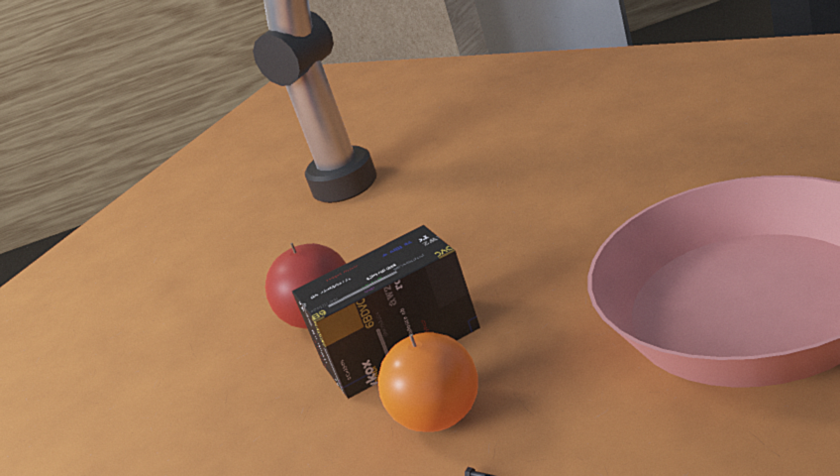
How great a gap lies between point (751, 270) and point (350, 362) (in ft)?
1.091

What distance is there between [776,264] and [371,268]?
327mm

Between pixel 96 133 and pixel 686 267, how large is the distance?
2.713m

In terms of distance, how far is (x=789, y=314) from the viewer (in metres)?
0.771

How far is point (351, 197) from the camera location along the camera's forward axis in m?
1.162

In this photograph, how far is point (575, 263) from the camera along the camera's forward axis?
921 millimetres

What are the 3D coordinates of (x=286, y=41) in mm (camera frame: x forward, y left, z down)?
(1070, 138, -204)

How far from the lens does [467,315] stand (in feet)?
2.846

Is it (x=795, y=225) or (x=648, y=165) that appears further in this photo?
(x=648, y=165)

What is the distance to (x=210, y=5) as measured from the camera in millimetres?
3131

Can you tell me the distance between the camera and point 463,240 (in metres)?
1.013

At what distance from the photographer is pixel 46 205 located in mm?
3323

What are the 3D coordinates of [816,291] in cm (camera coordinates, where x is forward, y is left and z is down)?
(78.5, -30.2, 4.0)

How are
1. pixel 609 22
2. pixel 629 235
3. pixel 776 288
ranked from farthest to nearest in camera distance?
pixel 609 22, pixel 629 235, pixel 776 288

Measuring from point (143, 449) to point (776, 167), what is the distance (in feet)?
2.045

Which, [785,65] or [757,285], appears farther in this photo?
[785,65]

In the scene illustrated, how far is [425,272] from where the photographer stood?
83.5 cm

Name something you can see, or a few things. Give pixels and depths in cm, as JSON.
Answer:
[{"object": "box", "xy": [384, 305], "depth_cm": 83.0}]
